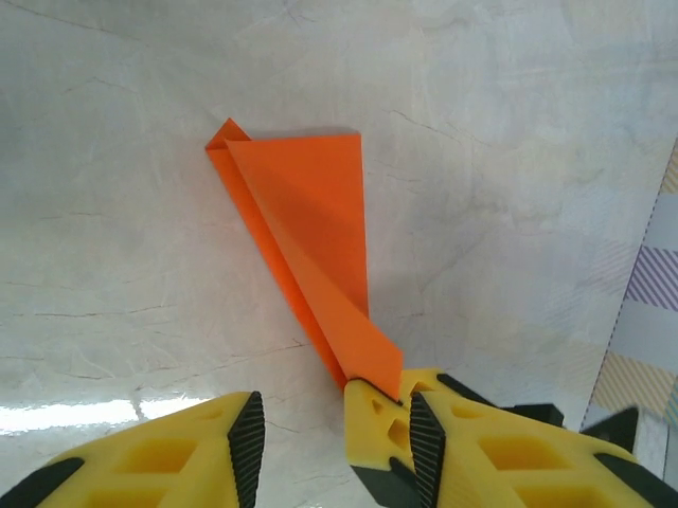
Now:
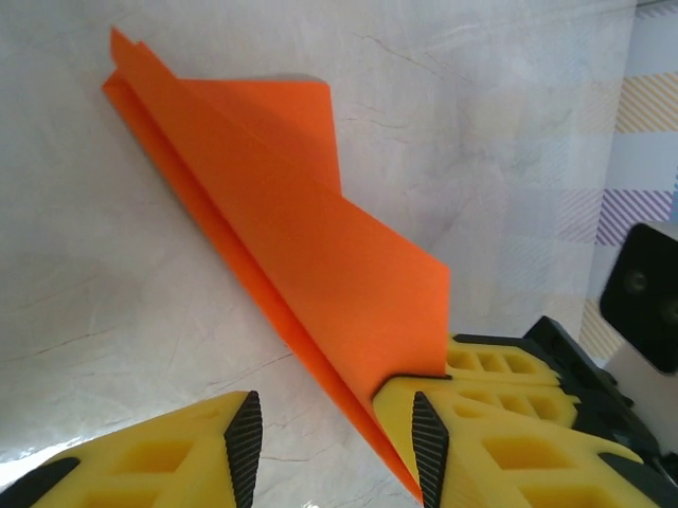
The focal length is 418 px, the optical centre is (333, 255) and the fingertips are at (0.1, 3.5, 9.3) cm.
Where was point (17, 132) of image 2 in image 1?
[142, 176]
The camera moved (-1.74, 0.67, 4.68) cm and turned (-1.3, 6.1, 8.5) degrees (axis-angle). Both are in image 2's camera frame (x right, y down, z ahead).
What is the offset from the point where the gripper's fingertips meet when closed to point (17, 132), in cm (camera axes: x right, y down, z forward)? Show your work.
Same point in image 1: (142, 176)
Lens distortion: small
With the camera's turn undone = (142, 176) rotated by (1.3, -6.1, -8.5) degrees = (73, 196)
Parallax in y = 196 - 132 = 64 px
Pixels from centre = 196 - 255 = -59 px
Depth = (focal length * move down - pixels from centre * move ahead) / parallax = (418 * 0.67 - (-59) * 4.68) / 64 = (280.06 - (-276.12)) / 64 = 556.18 / 64 = 8.7 cm
Right of the camera = (x - centre x) * depth / focal length = (17 - 333) * 8.7 / 418 = -6.6 cm
Down from the camera = (y - centre y) * depth / focal length = (132 - 255) * 8.7 / 418 = -2.6 cm
From the fingertips = (right, down, depth) - fingertips = (-6.6, -2.6, 8.7) - (0.1, 3.5, 9.3) = (-6.7, -6.1, -0.6) cm
Between the fingers? no
